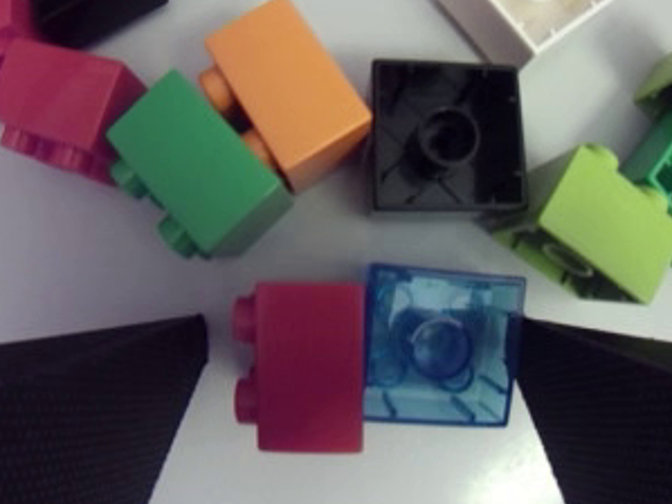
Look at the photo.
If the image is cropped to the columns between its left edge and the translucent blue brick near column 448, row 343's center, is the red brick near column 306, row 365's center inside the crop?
yes
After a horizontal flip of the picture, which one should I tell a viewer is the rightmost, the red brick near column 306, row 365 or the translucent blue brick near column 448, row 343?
the red brick
